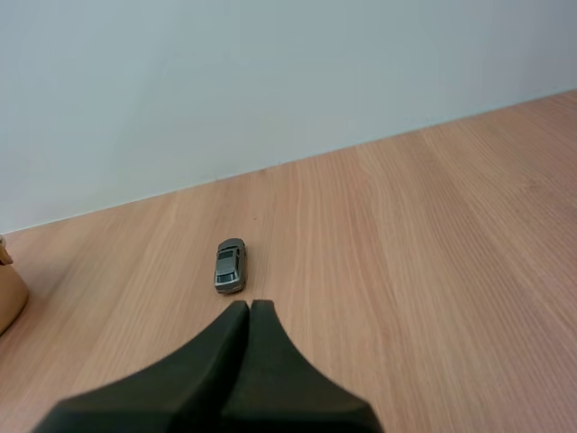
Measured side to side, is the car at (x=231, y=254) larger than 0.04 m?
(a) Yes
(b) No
b
